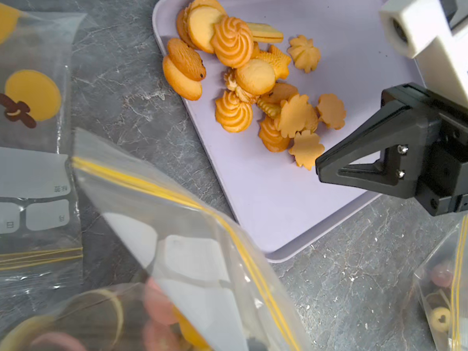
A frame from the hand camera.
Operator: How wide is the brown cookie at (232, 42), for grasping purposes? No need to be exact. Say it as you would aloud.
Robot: four centimetres
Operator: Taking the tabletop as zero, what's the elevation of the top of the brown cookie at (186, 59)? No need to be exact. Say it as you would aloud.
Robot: three centimetres
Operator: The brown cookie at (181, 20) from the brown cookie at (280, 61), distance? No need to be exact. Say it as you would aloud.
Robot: eleven centimetres
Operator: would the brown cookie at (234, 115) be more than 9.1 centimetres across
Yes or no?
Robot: no
